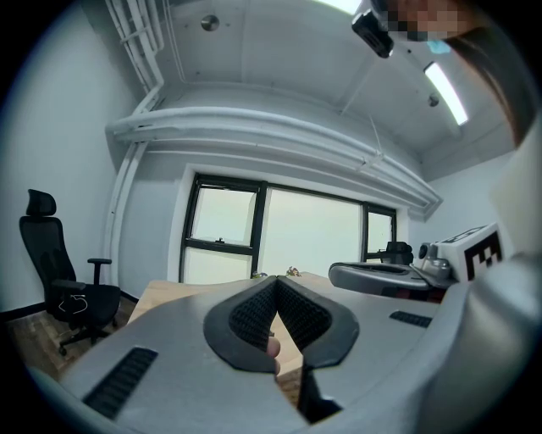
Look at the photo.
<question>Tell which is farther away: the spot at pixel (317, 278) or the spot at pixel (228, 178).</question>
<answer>I'd go with the spot at pixel (228, 178).</answer>
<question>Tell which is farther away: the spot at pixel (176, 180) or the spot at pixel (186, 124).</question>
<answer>I'd go with the spot at pixel (176, 180).</answer>
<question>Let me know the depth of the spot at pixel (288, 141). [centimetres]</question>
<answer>Roughly 109.5 cm from the viewpoint.</answer>
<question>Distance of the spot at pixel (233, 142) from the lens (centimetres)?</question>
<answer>About 120.5 cm from the camera.</answer>
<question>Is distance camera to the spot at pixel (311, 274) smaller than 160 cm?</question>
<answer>Yep</answer>
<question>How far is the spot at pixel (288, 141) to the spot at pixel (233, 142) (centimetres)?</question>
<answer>Around 57.5 cm.</answer>
